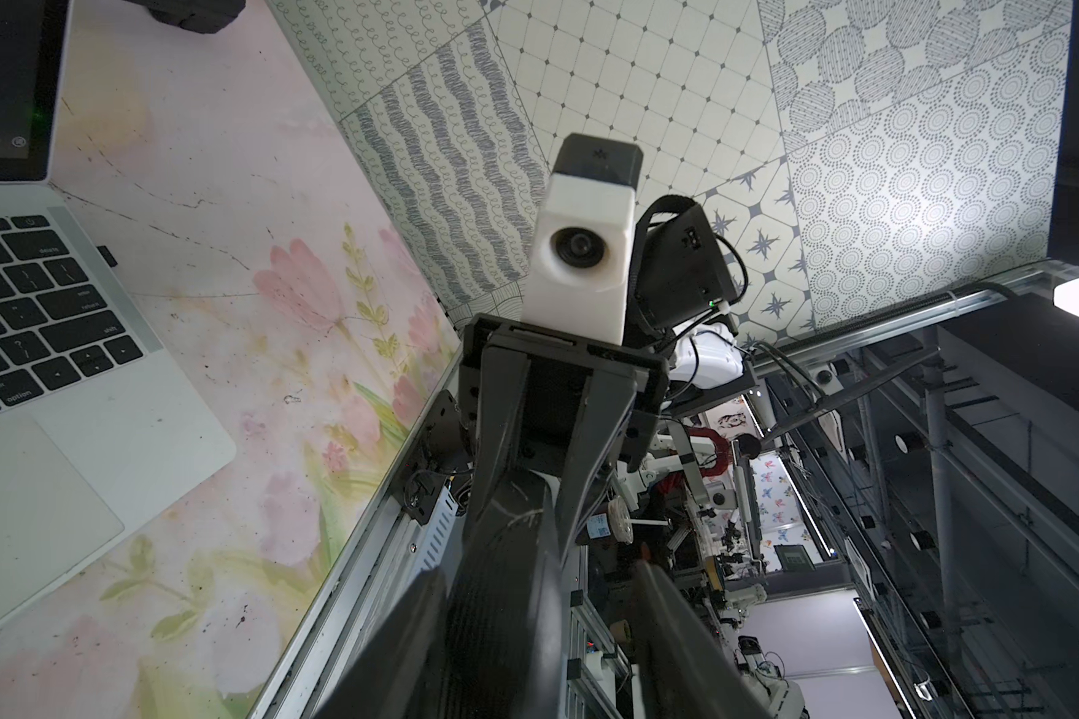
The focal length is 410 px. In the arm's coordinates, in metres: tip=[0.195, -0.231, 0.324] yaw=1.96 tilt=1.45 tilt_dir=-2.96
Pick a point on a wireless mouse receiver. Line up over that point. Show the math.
Wireless mouse receiver: pixel (107, 255)
Where the gripper would land: (508, 600)
Offset right in the picture: about -0.123 m
Offset up in the picture: about 0.235 m
Picture right, in the arm's axes = (cos(yaw), sin(yaw)) = (cos(1.96), sin(1.96)) = (-0.379, 0.925)
Picture up, in the arm's axes = (-sin(yaw), cos(yaw)) = (-0.925, -0.379)
Move = offset right * picture right + offset up * picture up = -0.123 * (-0.379, 0.925) + 0.235 * (-0.925, -0.379) = (-0.171, -0.203) m
New position = tip + move = (0.195, -0.231) + (-0.171, -0.203) = (0.024, -0.434) m
Distance to move = sqrt((-0.171)^2 + (-0.203)^2) = 0.265 m
Lined up already (within 0.02 m)? 0.265 >= 0.02, so no
